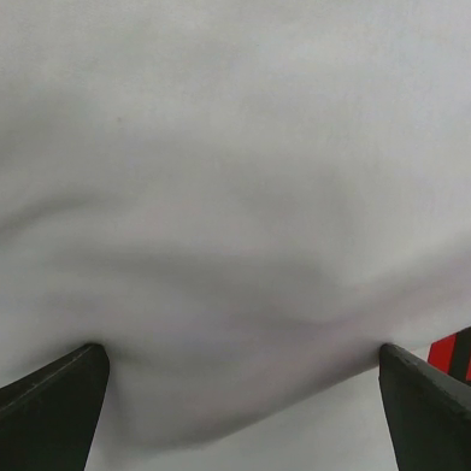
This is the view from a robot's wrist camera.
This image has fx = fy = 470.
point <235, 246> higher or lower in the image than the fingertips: Higher.
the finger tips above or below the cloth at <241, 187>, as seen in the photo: Below.
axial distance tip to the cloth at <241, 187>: 38 millimetres.
